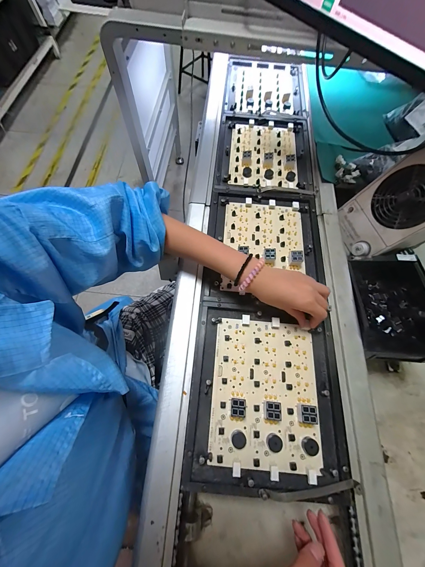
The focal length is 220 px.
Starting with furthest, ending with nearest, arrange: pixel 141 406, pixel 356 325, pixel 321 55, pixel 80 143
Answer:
pixel 80 143
pixel 321 55
pixel 141 406
pixel 356 325

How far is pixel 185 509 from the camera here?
1.127 ft

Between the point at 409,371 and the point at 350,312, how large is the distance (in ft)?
0.77

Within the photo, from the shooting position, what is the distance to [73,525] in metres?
0.21

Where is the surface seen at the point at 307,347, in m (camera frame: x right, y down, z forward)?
(0.165, 0.112, 0.377)

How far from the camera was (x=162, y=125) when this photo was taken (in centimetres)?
100.4

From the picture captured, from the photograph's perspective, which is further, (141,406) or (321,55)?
(321,55)

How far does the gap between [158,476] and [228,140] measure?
698 millimetres

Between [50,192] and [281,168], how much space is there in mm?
484

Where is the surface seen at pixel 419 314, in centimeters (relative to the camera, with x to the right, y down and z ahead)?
(40.7, 6.1, 42.4)

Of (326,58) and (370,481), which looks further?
(326,58)

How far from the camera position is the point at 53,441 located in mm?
191

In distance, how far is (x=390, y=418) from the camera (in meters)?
0.43

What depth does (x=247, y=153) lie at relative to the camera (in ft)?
1.72

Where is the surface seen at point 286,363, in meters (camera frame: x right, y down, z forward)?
(0.125, 0.134, 0.365)

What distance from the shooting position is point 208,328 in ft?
1.26

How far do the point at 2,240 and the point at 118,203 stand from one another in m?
0.13

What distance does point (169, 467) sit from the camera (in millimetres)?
301

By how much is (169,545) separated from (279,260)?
453mm

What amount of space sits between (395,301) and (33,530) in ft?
1.99

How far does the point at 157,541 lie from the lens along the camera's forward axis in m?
0.27

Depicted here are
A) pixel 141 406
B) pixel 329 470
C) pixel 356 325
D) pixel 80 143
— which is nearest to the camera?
pixel 329 470
